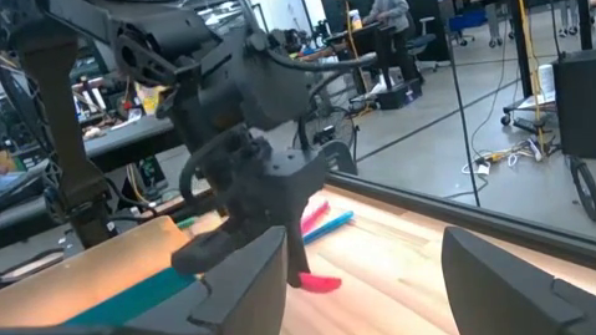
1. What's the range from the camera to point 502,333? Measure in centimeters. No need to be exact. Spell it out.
Seven centimetres.
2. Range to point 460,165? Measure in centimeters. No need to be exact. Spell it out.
Two hundred fifty-three centimetres.
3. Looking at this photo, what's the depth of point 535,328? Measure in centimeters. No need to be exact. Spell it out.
Six centimetres.
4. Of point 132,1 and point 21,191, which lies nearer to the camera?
Point 132,1.
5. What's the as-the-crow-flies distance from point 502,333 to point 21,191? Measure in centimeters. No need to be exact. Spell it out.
One hundred twenty-four centimetres.
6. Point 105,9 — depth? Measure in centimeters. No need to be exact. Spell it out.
Thirty-eight centimetres.
